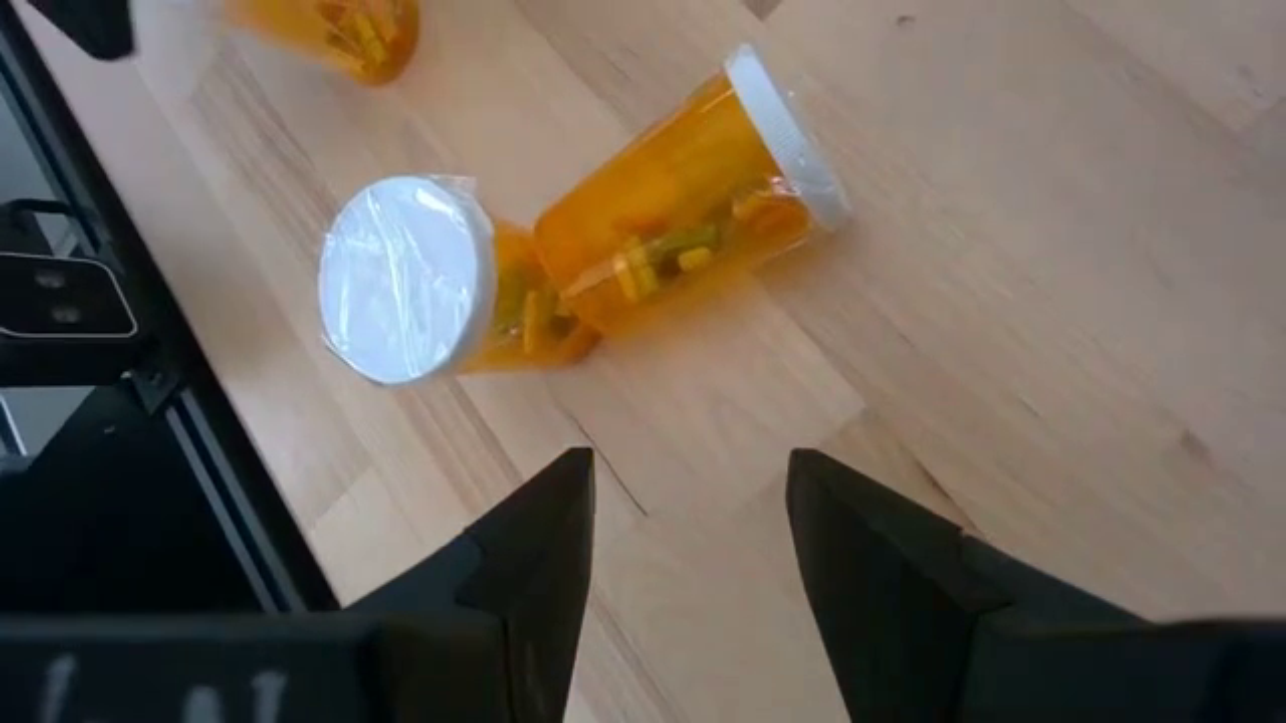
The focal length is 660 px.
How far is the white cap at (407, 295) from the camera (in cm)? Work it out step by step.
True span: about 4.3 cm
Edges: (407, 177), (407, 380)
Span in pixels = 380 - 177 = 203 px
Distance from the camera = focal length * true span / span in pixels = 660 * 4.3 / 203 = 14.0 cm
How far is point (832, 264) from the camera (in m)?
0.167
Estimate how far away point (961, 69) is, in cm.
15.7
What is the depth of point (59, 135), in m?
0.296
